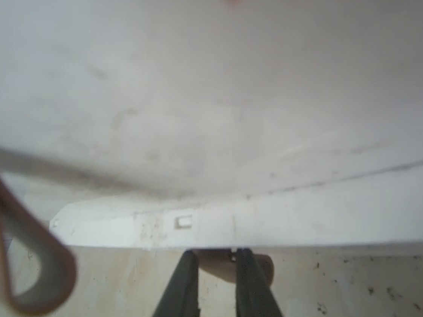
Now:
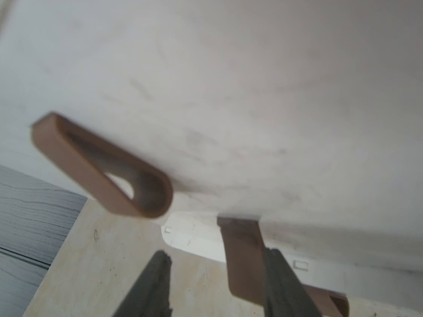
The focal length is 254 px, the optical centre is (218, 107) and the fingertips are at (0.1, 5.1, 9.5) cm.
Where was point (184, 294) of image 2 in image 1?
[115, 297]
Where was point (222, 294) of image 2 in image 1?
[152, 285]
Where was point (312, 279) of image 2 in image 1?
[195, 238]
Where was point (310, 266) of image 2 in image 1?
[194, 219]
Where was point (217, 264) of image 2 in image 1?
[145, 251]
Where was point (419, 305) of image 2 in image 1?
[335, 232]
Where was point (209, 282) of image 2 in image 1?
[139, 274]
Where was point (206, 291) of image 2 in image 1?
[137, 287]
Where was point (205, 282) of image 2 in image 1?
[135, 276]
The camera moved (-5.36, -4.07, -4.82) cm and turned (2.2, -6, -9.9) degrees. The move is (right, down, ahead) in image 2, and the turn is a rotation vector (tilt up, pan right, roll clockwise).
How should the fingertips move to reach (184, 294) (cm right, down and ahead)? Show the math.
In image 1: (115, 297)
Lens distortion: small
Without the rotation = (115, 297) rotated by (-2.2, 6, 9.9) degrees = (111, 286)
Disparity in x = 111 - 184 = -73 px
Pixels from centre = 111 - 218 = -107 px
Depth = (focal length × move right - pixels from centre × move ahead) / disparity = (254 × (-5.36) - (-107) × (-4.82)) / (-73) = (-1361.44 - 515.74) / (-73) = -1877.18 / (-73) = 25.7 cm
Right of the camera ≈ -3.4 cm
Down from the camera ≈ 17.7 cm
From the fingertips = (right, down, depth) - fingertips = (-3.4, 17.7, 25.7) - (0.1, 5.1, 9.5) = (-3.5, 12.6, 16.2) cm
Is that point where the fingertips would close? no
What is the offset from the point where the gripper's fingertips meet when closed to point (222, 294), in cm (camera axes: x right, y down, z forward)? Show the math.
In image 1: (152, 285)
Lens distortion: small
Without the rotation = (152, 285) rotated by (-2.2, 6, 9.9) degrees = (148, 283)
Disparity in x = 148 - 222 = -74 px
Pixels from centre = 148 - 218 = -70 px
Depth = (focal length × move right - pixels from centre × move ahead) / disparity = (254 × (-5.36) - (-70) × (-4.82)) / (-74) = (-1361.44 - 337.4) / (-74) = -1698.84 / (-74) = 23.0 cm
Right of the camera ≈ 0.3 cm
Down from the camera ≈ 15.8 cm
From the fingertips = (right, down, depth) - fingertips = (0.3, 15.8, 23.0) - (0.1, 5.1, 9.5) = (0.2, 10.7, 13.5) cm
Is that point where the fingertips would close? no
